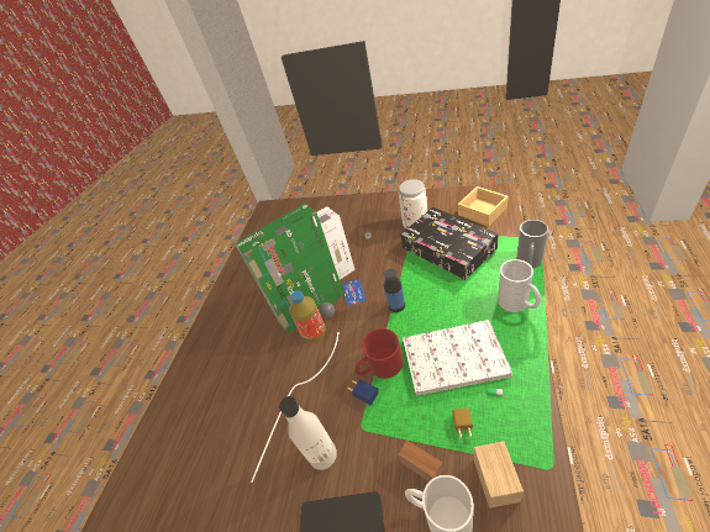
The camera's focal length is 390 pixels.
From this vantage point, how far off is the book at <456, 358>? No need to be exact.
I'd estimate 896 mm.

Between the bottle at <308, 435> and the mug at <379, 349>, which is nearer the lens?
Pretty sure it's the bottle.

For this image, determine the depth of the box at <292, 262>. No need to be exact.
948 mm.

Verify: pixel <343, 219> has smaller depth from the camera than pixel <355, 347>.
no

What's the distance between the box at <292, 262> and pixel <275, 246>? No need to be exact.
About 70 mm, straight-line.

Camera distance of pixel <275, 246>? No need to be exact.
896 mm, roughly.

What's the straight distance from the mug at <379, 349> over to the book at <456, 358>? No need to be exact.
The distance is about 184 mm.

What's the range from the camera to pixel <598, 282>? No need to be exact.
Approximately 1700 mm.

